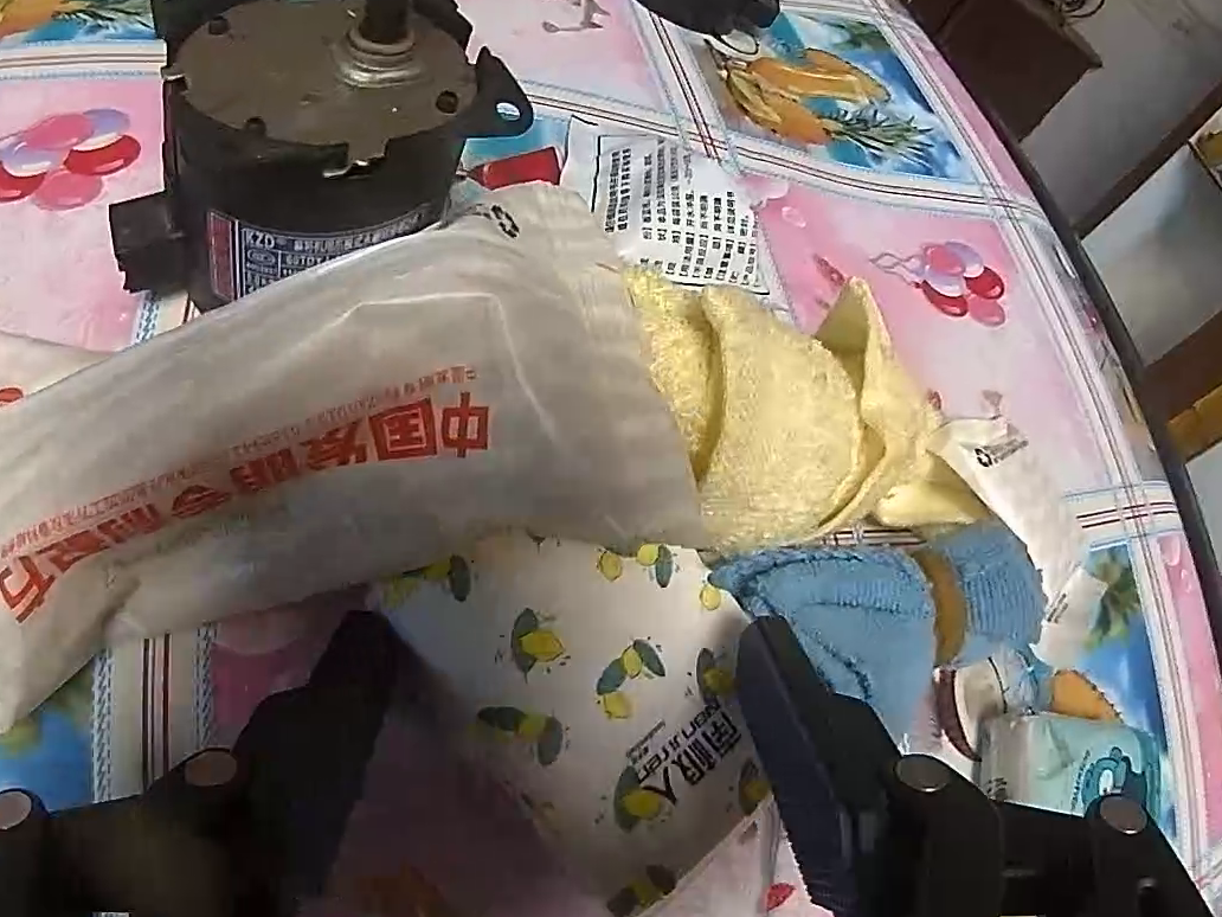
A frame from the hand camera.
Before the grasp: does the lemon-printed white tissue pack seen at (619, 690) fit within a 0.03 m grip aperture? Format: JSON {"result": false}
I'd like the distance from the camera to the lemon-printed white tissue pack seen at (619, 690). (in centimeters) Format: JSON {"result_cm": 11}
